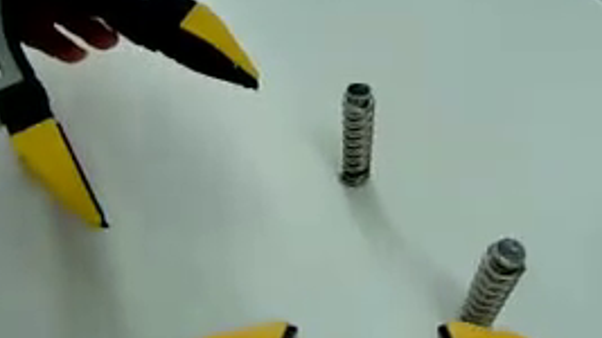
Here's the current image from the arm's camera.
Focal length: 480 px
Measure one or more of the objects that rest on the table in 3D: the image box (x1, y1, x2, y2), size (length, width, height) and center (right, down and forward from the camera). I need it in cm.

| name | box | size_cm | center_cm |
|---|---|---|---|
| metal spring | [340, 83, 374, 187] | [1.3, 1.3, 5.7] | [2.6, -1.4, 23.1] |

